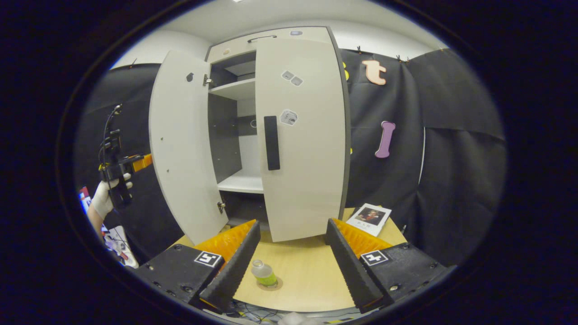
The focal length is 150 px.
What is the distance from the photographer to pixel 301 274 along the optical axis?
42.9cm

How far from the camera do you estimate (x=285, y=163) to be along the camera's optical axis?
0.368 m

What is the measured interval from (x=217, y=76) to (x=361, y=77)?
94.6 centimetres

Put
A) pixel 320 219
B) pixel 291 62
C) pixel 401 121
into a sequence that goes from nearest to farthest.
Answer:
pixel 291 62 < pixel 320 219 < pixel 401 121

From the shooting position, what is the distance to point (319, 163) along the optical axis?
1.324 ft

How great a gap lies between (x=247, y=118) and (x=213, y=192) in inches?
17.21

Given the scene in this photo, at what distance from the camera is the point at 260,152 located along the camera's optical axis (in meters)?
0.339

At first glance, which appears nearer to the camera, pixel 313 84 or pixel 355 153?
pixel 313 84

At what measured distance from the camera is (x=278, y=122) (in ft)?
1.083

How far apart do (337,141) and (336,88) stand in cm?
18.3

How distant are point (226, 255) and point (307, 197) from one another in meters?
0.363

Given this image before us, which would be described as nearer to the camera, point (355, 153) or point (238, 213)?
point (238, 213)

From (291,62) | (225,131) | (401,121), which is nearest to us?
(291,62)

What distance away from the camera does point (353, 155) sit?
94.0cm

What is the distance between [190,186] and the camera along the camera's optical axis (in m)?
0.379

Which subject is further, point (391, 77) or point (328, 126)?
point (391, 77)

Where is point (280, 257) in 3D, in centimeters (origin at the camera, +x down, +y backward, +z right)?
(49.0, -54.4, -4.2)

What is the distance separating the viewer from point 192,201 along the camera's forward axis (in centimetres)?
38.0

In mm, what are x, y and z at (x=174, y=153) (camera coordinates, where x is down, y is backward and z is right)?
(-39, -309, -323)

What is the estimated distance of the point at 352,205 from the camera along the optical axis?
102.9 cm

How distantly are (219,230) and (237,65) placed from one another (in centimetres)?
84.8

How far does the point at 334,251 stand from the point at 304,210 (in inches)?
13.20

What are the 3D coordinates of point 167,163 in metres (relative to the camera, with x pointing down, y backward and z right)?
(-0.007, -0.284, -0.326)
